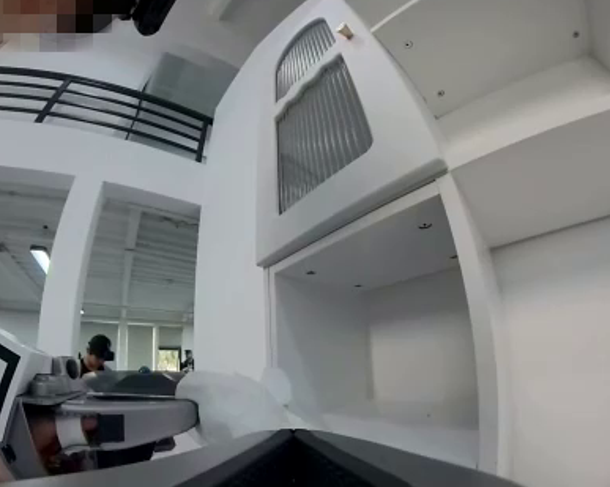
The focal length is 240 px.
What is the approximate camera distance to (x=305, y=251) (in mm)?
331

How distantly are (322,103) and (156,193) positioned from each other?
5.784ft

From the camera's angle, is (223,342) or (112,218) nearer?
(223,342)

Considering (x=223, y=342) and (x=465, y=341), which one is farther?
(x=223, y=342)

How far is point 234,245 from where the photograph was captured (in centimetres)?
120.6

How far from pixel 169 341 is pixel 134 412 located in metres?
5.847

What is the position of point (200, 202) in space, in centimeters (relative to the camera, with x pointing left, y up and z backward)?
(85.3, 36.6, -192.6)

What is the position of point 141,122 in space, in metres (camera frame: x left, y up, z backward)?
(1.565, 1.280, -2.057)

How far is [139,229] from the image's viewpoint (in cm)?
220.2

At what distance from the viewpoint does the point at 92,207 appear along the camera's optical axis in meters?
1.333

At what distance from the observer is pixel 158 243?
2505 millimetres

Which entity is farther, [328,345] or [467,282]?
[328,345]

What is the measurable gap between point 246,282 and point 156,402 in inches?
34.95

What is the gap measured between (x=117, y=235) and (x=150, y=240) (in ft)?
1.198

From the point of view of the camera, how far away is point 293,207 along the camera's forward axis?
35.0cm

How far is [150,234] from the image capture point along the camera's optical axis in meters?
2.315

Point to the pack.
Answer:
(229, 404)

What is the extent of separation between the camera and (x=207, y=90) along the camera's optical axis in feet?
10.524
